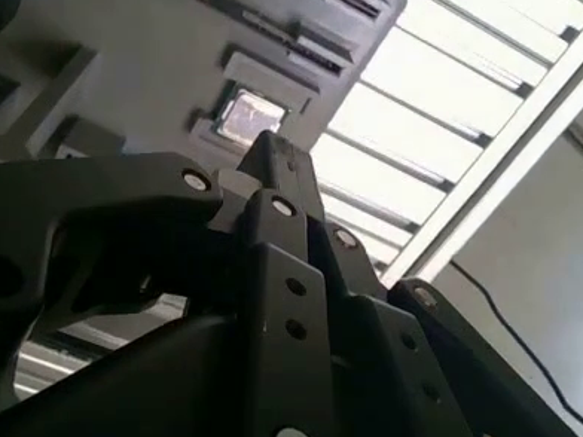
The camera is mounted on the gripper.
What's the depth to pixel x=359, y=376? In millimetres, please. 90 millimetres
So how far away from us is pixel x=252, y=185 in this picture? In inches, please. 5.1 inches
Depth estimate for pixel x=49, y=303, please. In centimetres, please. 8.9 centimetres
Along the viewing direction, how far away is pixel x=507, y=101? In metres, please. 0.369 metres
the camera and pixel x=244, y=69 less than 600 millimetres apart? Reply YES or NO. YES
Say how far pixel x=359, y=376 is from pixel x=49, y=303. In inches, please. 1.9 inches
